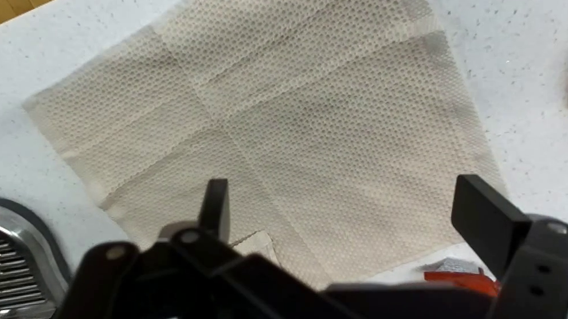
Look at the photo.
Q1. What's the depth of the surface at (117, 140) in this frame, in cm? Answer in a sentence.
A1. From the viewpoint of this photo, the surface at (117, 140) is 38.0 cm away.

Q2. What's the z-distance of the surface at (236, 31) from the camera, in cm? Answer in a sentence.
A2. Along the camera's viewing axis, the surface at (236, 31) is 32.9 cm out.

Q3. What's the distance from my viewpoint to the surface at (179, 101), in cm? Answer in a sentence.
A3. Relative to the camera, the surface at (179, 101) sits at a depth of 36.1 cm.

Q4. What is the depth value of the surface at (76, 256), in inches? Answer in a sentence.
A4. The surface at (76, 256) is at a depth of 17.9 in.

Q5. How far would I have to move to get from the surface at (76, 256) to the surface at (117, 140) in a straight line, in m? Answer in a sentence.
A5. The straight-line distance between the surface at (76, 256) and the surface at (117, 140) is 0.164 m.

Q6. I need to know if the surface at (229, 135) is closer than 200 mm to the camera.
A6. No

